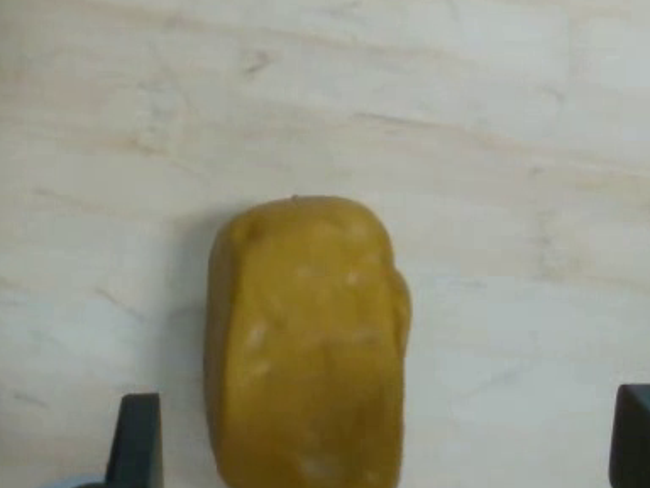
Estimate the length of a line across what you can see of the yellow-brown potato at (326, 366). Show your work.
Real size ≈ 5.3 cm
Edge pixels: (204, 360), (402, 370)
Apparent size = √((402 - 204)² + (370 - 360)²) = 198 px
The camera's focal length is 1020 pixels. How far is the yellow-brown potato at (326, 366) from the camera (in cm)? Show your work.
Depth = focal length · real size / apparent size = 1020 · 5.3 / 198 = 27.3 cm
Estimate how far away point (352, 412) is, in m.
0.261
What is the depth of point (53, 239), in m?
0.306
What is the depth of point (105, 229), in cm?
31.0
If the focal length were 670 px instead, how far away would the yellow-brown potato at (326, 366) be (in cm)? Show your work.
Depth = focal length · real size / apparent size = 670 · 5.3 / 198 = 17.9 cm
